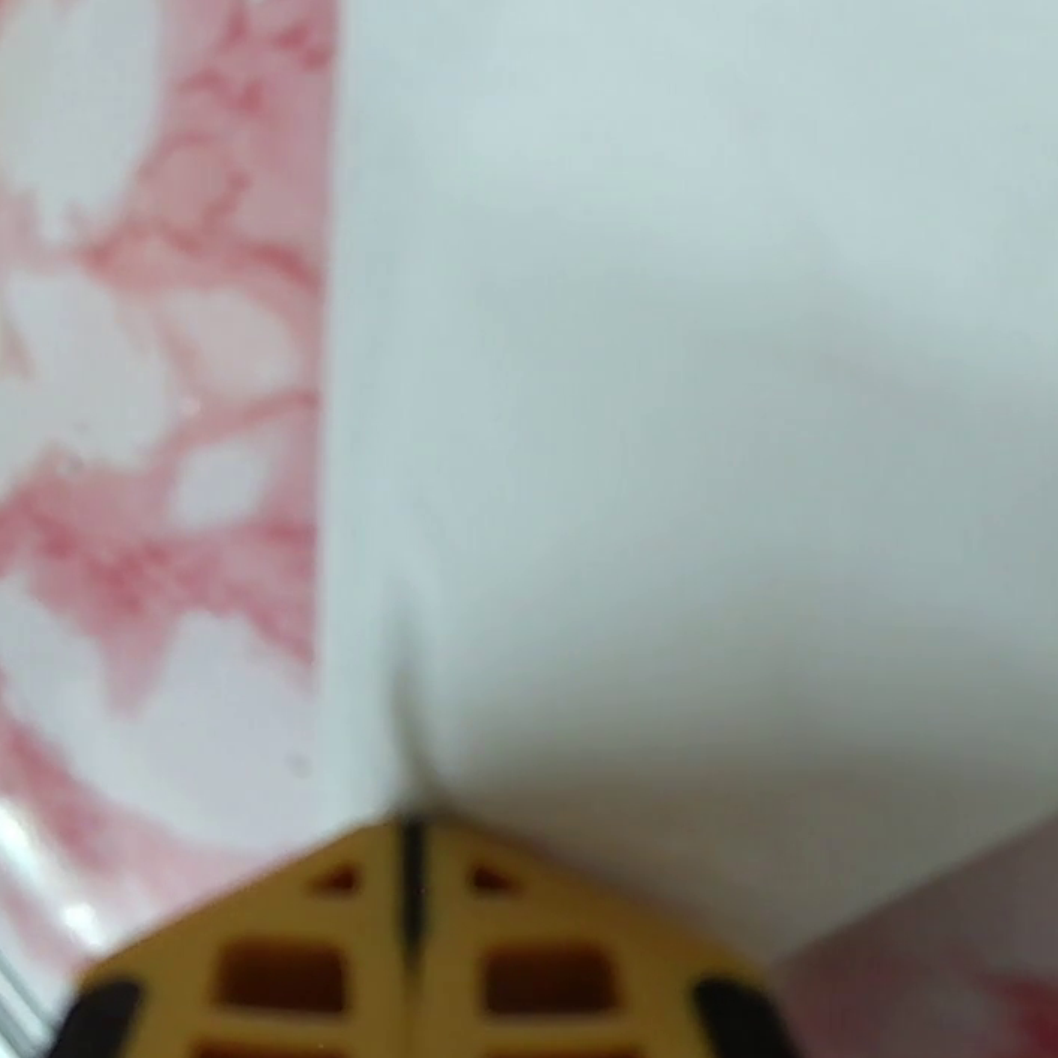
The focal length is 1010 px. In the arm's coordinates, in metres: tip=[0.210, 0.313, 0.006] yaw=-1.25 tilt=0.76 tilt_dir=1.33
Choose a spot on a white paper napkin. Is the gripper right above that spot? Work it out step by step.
White paper napkin: at (801, 261)
Spot straight below the gripper: (500, 847)
Offset right in the image ~ 0.029 m
Offset up in the image ~ 0.060 m
Image right, in the arm's axes = (cos(yaw), sin(yaw)) = (cos(-1.25), sin(-1.25)) = (0.315, -0.949)
Image up, in the arm's axes = (-sin(yaw), cos(yaw)) = (0.949, 0.315)
Move = offset right * image right + offset up * image up = 0.029 * (0.315, -0.949) + 0.060 * (0.949, 0.315) = (0.066, -0.009) m
Goal = tip + move = (0.210, 0.313) + (0.066, -0.009) = (0.276, 0.304) m
Length of the move = sqrt(0.066**2 + (-0.009)**2) = 0.067 m
Lined up (within 0.02 m)? 0.067 >= 0.02, so no
